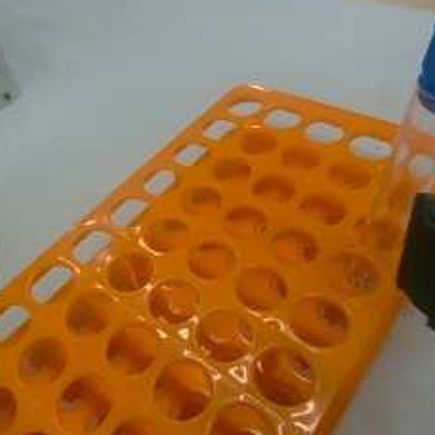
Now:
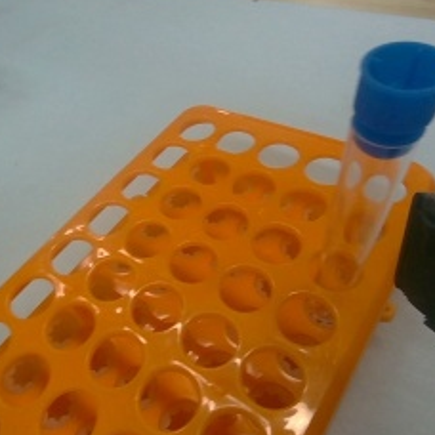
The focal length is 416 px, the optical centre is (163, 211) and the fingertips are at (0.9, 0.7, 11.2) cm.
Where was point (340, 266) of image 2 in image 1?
[381, 232]
